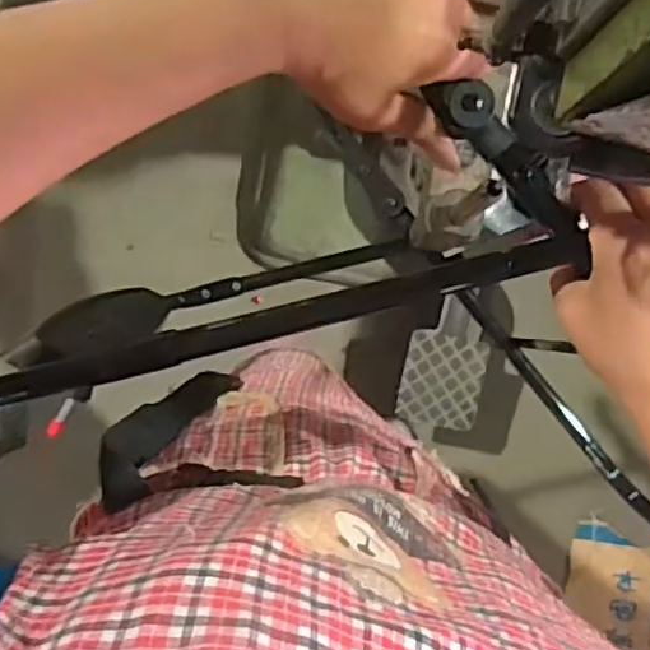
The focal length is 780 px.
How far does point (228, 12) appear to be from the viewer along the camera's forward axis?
0.349 meters

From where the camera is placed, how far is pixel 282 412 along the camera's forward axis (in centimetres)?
55.8

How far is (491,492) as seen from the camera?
139.7cm

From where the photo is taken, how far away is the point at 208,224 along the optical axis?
1.416 meters

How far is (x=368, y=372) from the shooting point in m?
1.352

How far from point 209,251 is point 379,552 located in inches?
45.88

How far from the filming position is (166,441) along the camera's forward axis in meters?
0.514

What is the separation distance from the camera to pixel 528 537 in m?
1.390

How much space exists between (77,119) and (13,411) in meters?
1.131

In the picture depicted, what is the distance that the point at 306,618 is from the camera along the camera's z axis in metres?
0.223

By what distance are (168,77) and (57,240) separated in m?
1.234

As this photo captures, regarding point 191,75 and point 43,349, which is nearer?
point 191,75

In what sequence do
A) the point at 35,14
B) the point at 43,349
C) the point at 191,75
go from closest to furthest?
1. the point at 35,14
2. the point at 191,75
3. the point at 43,349

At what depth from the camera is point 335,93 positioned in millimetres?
380

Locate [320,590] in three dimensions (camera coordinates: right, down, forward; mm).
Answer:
(-1, 85, 243)

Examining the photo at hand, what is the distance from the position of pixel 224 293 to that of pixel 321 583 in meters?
0.533

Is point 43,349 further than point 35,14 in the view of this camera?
Yes

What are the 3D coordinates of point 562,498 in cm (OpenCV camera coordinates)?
(43.0, 31.6, 135.2)

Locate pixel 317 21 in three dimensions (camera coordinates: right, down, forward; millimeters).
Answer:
(-2, -134, 359)

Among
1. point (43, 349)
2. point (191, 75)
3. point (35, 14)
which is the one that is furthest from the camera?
point (43, 349)

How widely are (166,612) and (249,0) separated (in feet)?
0.842

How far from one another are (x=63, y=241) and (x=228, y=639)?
1406 mm
